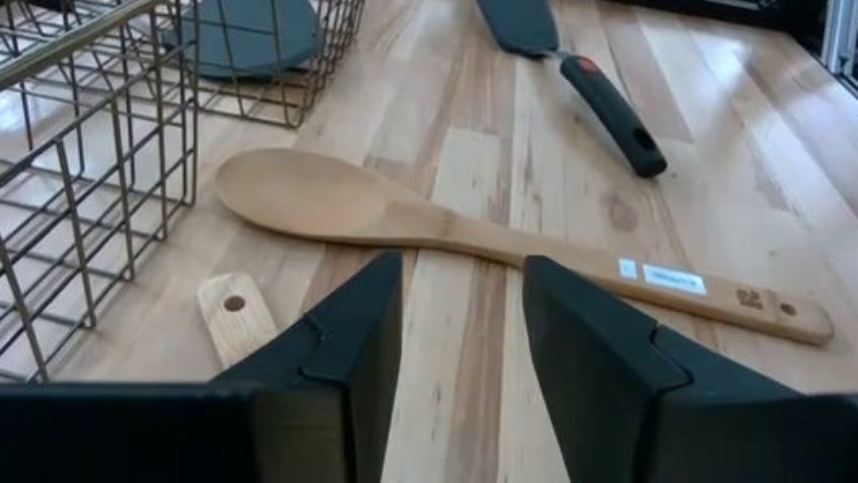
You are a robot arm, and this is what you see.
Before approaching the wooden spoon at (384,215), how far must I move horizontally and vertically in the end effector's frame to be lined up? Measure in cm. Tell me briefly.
Move the gripper 2.8 cm left and 4.9 cm down.

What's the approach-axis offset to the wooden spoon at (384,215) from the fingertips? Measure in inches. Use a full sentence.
Along where the gripper points, the separation between its tips and the wooden spoon at (384,215) is 6.4 in.

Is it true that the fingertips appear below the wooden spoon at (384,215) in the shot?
Yes.

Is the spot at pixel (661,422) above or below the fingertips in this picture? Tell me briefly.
In the picture, the spot at pixel (661,422) is below the fingertips.

